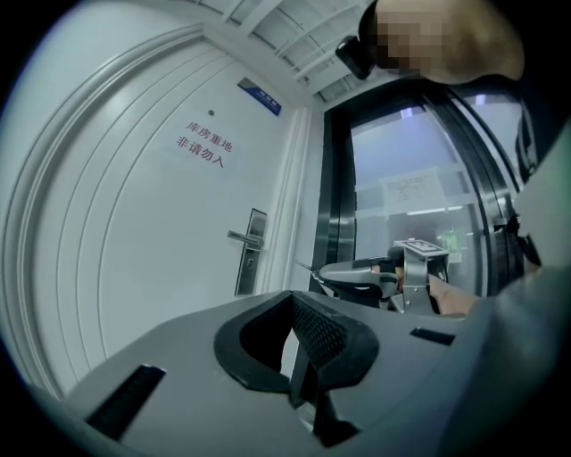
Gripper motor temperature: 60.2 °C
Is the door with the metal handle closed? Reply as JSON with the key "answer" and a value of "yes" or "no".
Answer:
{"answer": "yes"}
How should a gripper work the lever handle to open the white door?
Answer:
Press it down, then push or pull gently
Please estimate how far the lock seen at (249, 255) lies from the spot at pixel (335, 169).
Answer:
roughly 82.5 centimeters
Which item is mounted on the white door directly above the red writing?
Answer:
A small blue sign
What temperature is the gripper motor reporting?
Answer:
60.2 °C
